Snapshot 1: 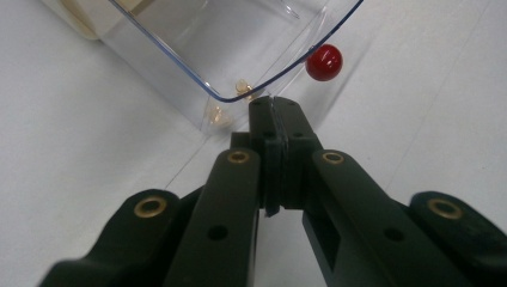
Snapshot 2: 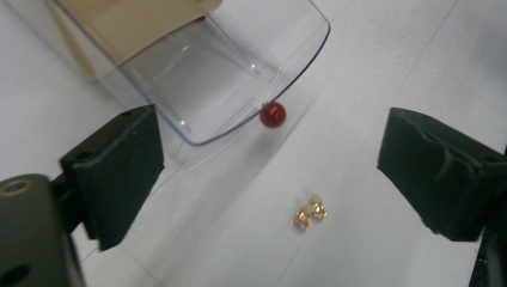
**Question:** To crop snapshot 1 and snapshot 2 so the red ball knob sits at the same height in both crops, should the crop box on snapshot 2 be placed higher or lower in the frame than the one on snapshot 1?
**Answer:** lower

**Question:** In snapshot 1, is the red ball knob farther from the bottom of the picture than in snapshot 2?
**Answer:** yes

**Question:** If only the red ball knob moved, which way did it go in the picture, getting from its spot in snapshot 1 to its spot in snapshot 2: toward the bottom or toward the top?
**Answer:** toward the bottom

